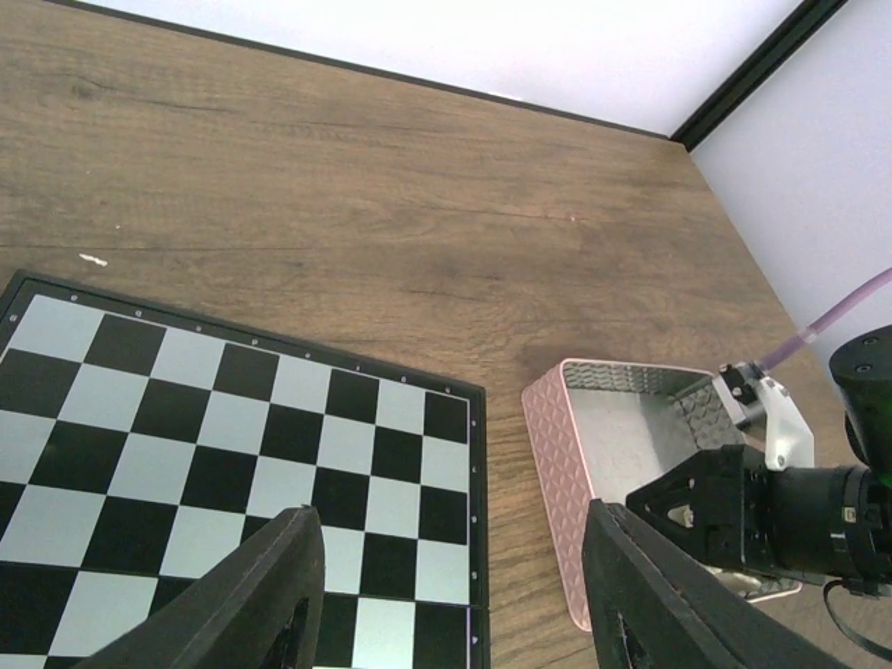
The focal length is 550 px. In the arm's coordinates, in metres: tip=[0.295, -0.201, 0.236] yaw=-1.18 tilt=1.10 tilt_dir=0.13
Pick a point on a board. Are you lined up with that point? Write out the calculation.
Board: at (162, 428)
Where the gripper would land, going straight down: (250, 650)
Gap right in the picture ≈ -0.066 m
Gap up in the picture ≈ 0.095 m
Picture right, in the arm's axes = (cos(yaw), sin(yaw)) = (cos(-1.18), sin(-1.18)) = (0.381, -0.925)
Picture up, in the arm's axes = (-sin(yaw), cos(yaw)) = (0.925, 0.381)
Move = gap right × picture right + gap up × picture up = -0.066 × (0.381, -0.925) + 0.095 × (0.925, 0.381) = (0.063, 0.097) m
New position = tip + move = (0.295, -0.201) + (0.063, 0.097) = (0.358, -0.104) m
Length of the move = √(0.063² + 0.097²) = 0.116 m
Lined up (within 0.02 m)? 0.116 ≥ 0.02, so no
